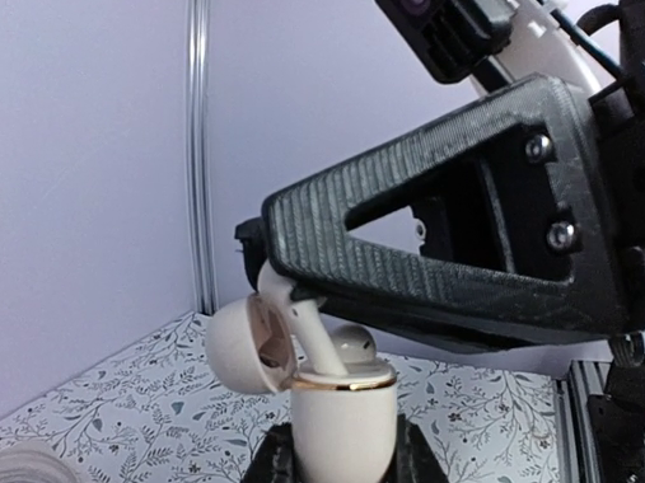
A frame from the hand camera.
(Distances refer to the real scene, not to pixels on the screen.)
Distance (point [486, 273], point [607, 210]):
1.4 inches
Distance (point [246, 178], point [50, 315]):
17.1 inches
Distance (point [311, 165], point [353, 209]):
26.9 inches
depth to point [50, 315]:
22.3 inches
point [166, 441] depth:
19.3 inches
